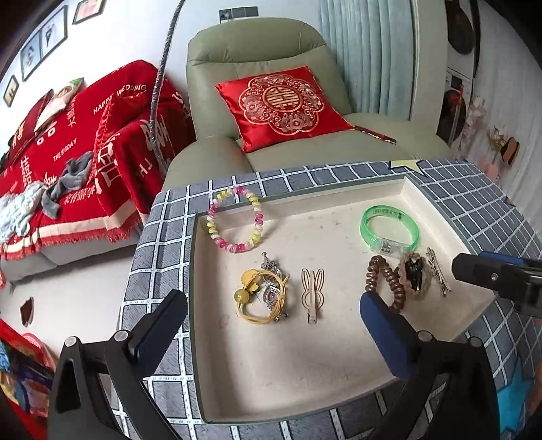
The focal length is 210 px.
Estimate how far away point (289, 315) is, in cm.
17.3
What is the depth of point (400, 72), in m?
0.603
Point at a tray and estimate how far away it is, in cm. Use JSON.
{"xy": [285, 369], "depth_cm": 14.1}
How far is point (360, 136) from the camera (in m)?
0.615
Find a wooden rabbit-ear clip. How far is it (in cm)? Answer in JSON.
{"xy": [313, 283], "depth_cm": 19.0}
